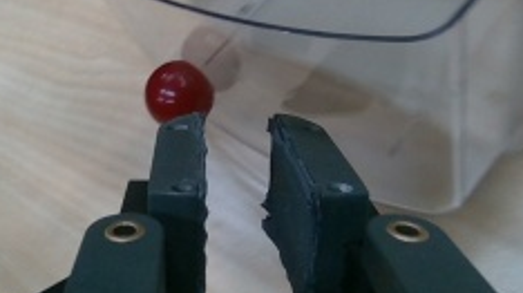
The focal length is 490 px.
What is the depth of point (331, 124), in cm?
16.1
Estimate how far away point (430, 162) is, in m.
0.138
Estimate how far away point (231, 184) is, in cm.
16.7
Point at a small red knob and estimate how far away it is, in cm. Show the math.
Location: (179, 92)
Endpoints: (146, 96), (209, 82)
Size in the image = √((209 − 146)² + (96 − 82)²) = 65 px
Real size ≈ 2.2 cm
Depth = focal length × real size ÷ size in the image = 490 × 2.2 ÷ 65 = 16.6 cm
